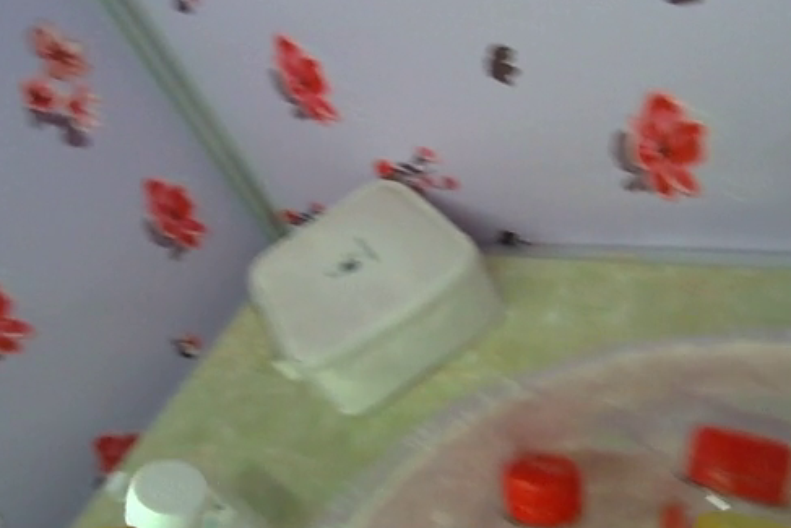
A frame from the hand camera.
Operator: 33 cm of clearance, enough for the box?
Robot: Yes.
Operator: To grasp the red cap at (x=541, y=481), what opening width is needed, in centimetres?
Robot: 2.8
Operator: Where along the depth axis is the red cap at (x=541, y=481), counting from the camera, in centimetres?
Robot: 23.7
